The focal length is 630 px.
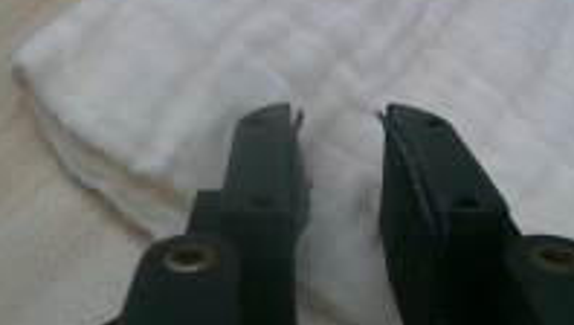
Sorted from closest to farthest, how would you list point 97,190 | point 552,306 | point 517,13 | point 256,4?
point 552,306, point 97,190, point 256,4, point 517,13

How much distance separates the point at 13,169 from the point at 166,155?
0.035 m

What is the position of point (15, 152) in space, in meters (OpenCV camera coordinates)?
(-0.049, -0.002, 0.114)

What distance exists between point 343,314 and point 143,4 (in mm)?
63

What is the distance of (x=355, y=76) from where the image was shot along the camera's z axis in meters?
0.123

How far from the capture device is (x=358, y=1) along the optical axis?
0.137m

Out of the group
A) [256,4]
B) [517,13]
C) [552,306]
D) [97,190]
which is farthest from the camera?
[517,13]

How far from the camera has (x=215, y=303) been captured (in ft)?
0.212

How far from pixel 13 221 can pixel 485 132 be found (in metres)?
0.089

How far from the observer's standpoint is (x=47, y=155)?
0.373 ft

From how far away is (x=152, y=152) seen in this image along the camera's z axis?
9.5 cm

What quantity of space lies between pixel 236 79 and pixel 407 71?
0.041 m

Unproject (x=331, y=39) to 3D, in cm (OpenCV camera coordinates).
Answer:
(0.9, -2.5, 12.6)

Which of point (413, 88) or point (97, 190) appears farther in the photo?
point (413, 88)

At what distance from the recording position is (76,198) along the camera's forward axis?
10.9cm

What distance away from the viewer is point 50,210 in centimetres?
11.0

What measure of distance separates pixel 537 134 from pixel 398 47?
3.3cm

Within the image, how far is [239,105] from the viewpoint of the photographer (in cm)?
10.5

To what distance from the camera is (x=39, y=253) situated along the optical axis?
0.107 m

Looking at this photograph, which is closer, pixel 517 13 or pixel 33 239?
pixel 33 239

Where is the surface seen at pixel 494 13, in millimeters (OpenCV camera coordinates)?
(51, -37, 154)
